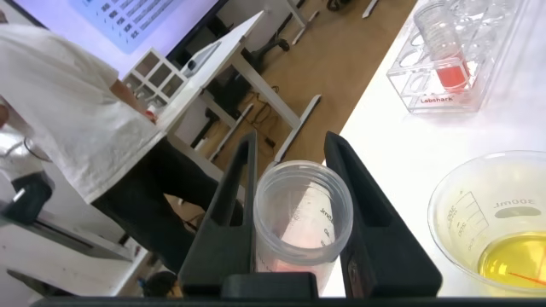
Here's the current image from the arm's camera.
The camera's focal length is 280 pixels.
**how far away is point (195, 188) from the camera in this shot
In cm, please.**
approximately 117.3 cm

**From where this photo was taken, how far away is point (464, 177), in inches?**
approximately 6.8 in

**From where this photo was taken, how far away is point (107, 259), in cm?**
approximately 160.9 cm

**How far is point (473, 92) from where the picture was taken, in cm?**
approximately 32.1 cm

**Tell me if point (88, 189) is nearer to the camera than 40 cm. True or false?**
false

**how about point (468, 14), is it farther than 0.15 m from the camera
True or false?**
true

